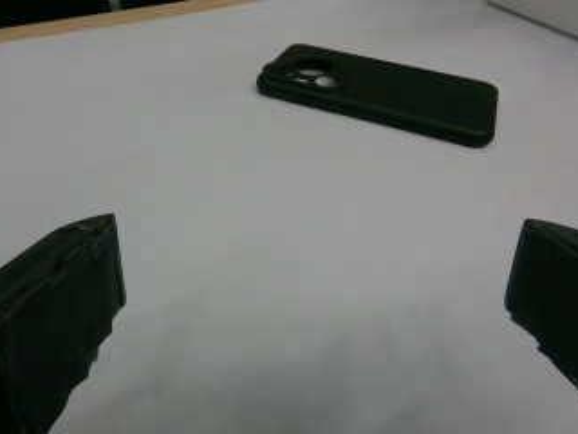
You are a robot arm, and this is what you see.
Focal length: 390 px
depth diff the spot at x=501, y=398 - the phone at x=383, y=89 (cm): -13.4
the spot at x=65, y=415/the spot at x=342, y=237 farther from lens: spot at x=342, y=237
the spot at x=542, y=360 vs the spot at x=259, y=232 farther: spot at x=259, y=232
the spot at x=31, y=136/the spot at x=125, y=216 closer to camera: spot at x=125, y=216
